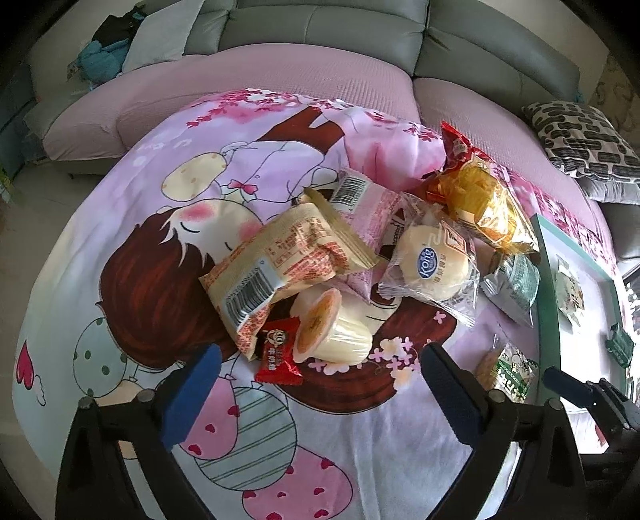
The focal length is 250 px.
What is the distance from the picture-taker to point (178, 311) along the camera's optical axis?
146 millimetres

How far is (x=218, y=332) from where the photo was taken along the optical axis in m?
0.145

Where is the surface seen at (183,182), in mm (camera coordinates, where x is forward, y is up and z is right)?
(192, 86, -126)

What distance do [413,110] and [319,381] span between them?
0.528 m

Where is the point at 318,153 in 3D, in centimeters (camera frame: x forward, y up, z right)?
(22.4, 12.2, -0.1)

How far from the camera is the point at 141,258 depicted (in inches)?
6.15

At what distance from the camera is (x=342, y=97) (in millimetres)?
348

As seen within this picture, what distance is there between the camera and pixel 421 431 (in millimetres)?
130

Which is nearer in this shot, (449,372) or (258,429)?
(449,372)

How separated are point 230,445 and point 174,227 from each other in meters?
0.165

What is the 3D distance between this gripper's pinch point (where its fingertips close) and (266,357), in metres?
0.035

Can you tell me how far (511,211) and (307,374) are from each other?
194 mm

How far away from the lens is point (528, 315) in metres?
0.153

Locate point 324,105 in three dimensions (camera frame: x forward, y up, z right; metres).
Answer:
(0.291, 0.242, 0.007)

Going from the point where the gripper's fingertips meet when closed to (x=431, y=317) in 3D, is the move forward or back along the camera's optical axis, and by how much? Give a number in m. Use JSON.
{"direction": "forward", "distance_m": 0.039}

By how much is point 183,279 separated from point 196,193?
8.2 cm

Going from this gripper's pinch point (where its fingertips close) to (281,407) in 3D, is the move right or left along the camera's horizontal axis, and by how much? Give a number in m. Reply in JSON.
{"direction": "left", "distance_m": 0.022}

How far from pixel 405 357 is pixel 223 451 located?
135 mm

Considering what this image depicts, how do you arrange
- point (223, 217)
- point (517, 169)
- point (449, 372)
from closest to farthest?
point (449, 372), point (223, 217), point (517, 169)

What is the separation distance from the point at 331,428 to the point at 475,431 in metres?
0.094

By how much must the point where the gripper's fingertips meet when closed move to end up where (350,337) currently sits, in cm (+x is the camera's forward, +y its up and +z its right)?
(0.3, 0.0, 1.8)

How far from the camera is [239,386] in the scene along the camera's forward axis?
133 millimetres

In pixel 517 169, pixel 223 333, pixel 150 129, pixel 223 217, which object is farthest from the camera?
pixel 150 129

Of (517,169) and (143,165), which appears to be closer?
(143,165)

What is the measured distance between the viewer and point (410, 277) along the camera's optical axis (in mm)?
135

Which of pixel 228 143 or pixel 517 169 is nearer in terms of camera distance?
pixel 228 143

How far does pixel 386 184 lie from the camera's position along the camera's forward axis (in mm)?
223
